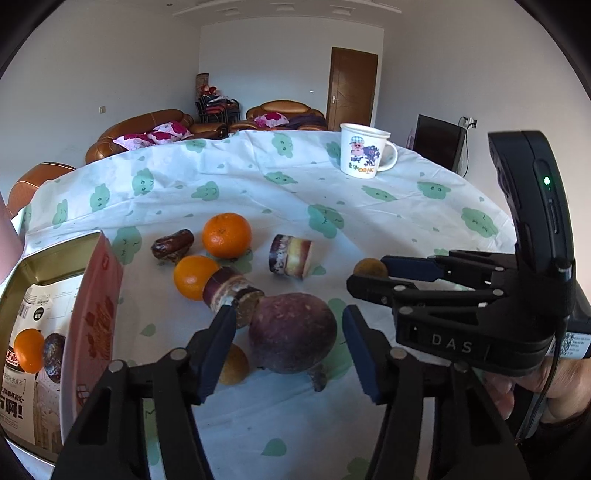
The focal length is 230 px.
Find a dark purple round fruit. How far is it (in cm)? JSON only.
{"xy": [292, 332], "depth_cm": 10.2}
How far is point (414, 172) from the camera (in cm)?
38.8
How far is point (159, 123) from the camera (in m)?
2.370
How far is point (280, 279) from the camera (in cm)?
19.0
